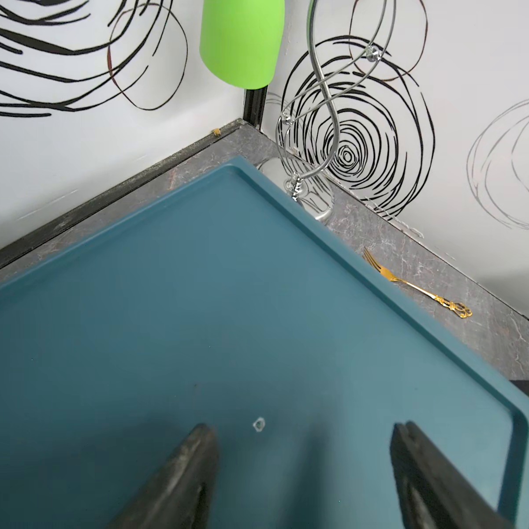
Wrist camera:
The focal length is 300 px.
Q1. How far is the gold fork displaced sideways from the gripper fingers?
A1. right: 23.7 cm

